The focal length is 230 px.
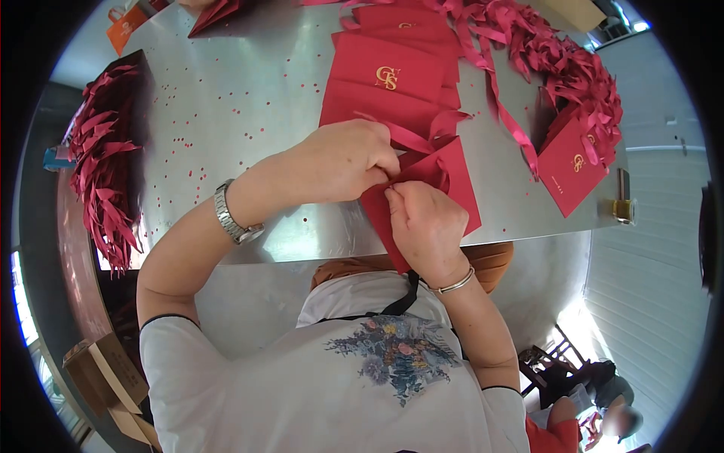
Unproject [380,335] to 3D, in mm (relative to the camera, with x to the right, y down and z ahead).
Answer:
(19, 123, 277)

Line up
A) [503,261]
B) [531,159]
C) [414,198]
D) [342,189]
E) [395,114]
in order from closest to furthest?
[342,189]
[414,198]
[395,114]
[531,159]
[503,261]

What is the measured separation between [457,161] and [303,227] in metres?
0.21

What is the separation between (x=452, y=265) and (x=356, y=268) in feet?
0.78

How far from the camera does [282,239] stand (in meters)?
0.30

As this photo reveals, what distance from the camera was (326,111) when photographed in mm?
248

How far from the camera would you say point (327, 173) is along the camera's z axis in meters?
0.17

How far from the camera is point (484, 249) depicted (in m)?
0.49

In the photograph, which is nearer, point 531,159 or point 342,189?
point 342,189

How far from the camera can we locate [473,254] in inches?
19.12

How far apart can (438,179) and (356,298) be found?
0.22 m

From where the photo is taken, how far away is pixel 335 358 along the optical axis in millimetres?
211

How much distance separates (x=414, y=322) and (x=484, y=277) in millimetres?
280

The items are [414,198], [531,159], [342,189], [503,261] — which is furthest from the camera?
[503,261]

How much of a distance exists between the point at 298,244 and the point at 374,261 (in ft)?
0.62

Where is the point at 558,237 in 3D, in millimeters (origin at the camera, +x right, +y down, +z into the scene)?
(1170, -3, 1035)

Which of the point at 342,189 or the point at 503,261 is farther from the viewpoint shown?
the point at 503,261

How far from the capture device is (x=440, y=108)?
0.813ft

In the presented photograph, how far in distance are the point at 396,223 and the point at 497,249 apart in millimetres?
401

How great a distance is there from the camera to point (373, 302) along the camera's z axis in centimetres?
36.1

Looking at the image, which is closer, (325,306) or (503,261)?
(325,306)

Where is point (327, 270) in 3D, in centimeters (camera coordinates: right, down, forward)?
(-7.7, 6.5, 45.8)

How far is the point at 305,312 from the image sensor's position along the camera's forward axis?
0.40m
